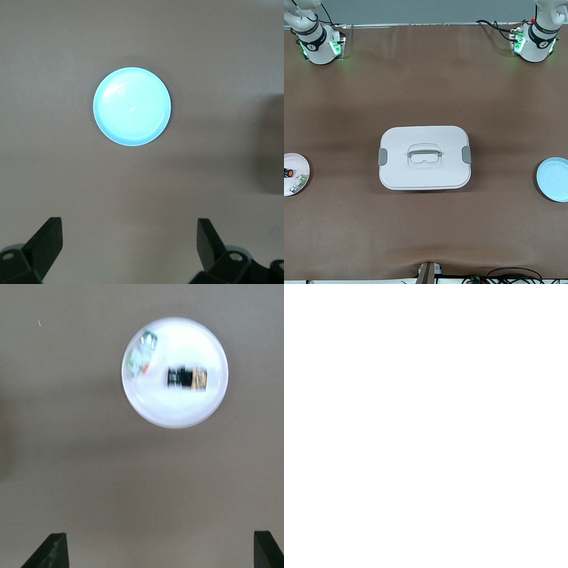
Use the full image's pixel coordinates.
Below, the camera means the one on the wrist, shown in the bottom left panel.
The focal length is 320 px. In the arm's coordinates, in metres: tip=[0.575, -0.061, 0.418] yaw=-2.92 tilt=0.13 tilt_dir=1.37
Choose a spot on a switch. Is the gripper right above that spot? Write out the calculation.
Switch: at (187, 378)
Going straight down, the gripper lands at: (185, 403)
Offset right in the image ≈ 0.004 m
Offset up in the image ≈ 0.045 m
Image right, in the arm's axes = (cos(yaw), sin(yaw)) = (cos(-2.92), sin(-2.92)) = (-0.976, -0.220)
Image up, in the arm's axes = (-sin(yaw), cos(yaw)) = (0.220, -0.976)
Move = offset right · image right + offset up · image up = 0.004 · (-0.976, -0.220) + 0.045 · (0.220, -0.976) = (0.006, -0.045) m
Target = tip + move = (0.575, -0.061) + (0.006, -0.045) = (0.581, -0.106) m
Distance to move = √(0.006² + (-0.045)²) = 0.045 m
Lined up (within 0.02 m)? 0.045 ≥ 0.02, so no
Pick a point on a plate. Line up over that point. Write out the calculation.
Plate: at (163, 410)
Going straight down, the gripper lands at: (185, 403)
Offset right in the image ≈ -0.040 m
Offset up in the image ≈ -0.013 m
Image right, in the arm's axes = (cos(yaw), sin(yaw)) = (cos(-2.92), sin(-2.92)) = (-0.976, -0.220)
Image up, in the arm's axes = (-sin(yaw), cos(yaw)) = (0.220, -0.976)
Move = offset right · image right + offset up · image up = -0.040 · (-0.976, -0.220) + (-0.013) · (0.220, -0.976) = (0.036, 0.021) m
Target = tip + move = (0.575, -0.061) + (0.036, 0.021) = (0.611, -0.040) m
Distance to move = √(0.036² + 0.021²) = 0.042 m
Already lined up (within 0.02 m)? 0.042 ≥ 0.02, so no
